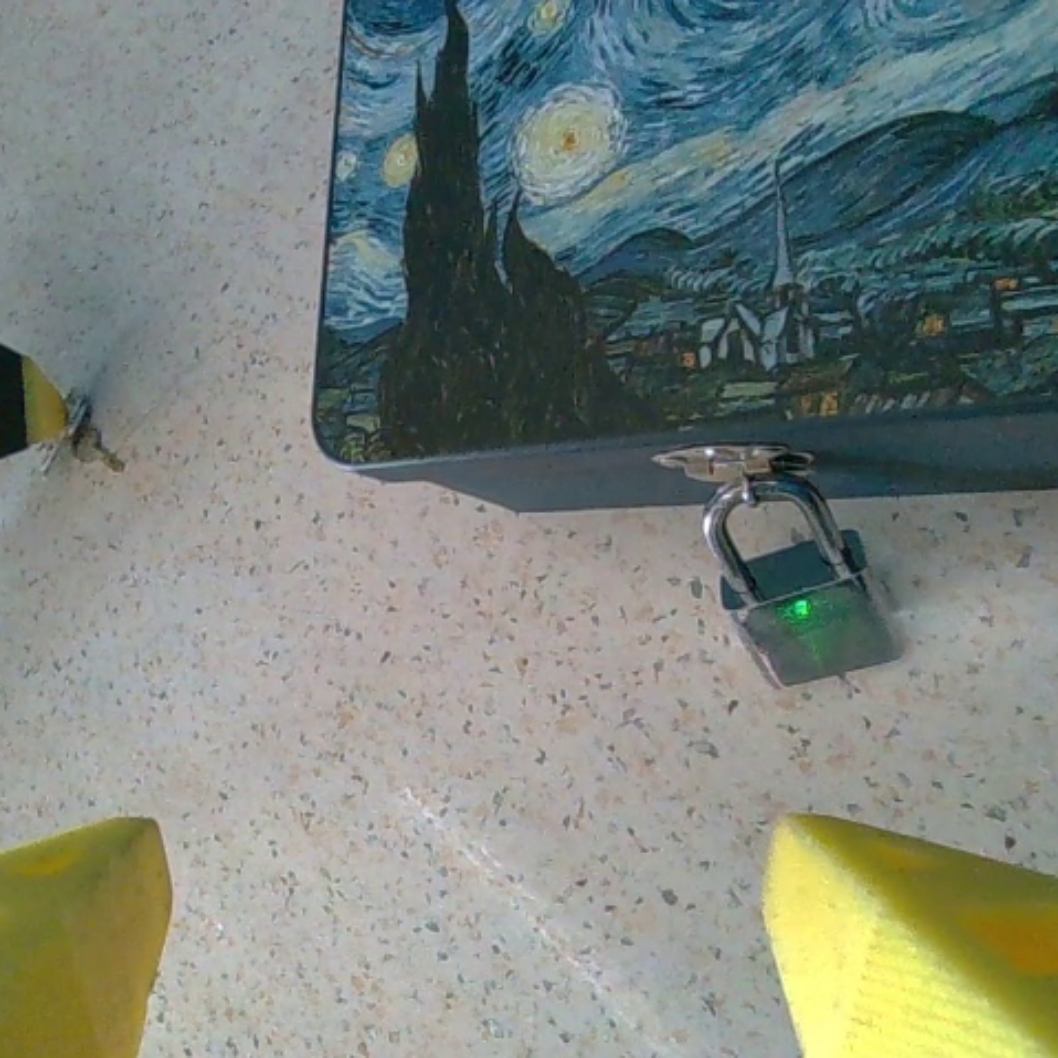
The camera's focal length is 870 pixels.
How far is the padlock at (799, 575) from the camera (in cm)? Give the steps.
Actual span ~ 2.9 cm
Opposite edges: (726, 606), (863, 550)
Span in the image = sqrt((863 - 726)**2 + (606 - 550)**2) = 148 px
Depth = focal length * actual span / span in the image = 870 * 2.9 / 148 = 17.0 cm
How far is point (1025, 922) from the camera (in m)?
0.070
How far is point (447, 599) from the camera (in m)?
0.254
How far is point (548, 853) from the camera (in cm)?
22.5
